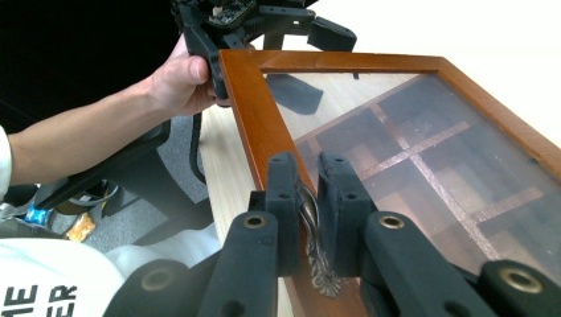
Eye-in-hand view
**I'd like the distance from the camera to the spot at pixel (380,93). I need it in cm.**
21.2 centimeters, roughly.

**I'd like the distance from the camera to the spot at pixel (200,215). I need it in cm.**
51.4 centimeters, roughly.

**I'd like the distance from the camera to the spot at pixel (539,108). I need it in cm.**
25.4 centimeters, roughly.

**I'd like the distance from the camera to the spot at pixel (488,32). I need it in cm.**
31.7 centimeters, roughly.

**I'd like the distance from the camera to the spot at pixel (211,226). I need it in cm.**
42.0 centimeters, roughly.

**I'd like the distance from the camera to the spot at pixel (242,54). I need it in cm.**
20.1 centimeters, roughly.

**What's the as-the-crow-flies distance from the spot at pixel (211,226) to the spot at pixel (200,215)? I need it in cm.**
They're about 10.3 centimeters apart.

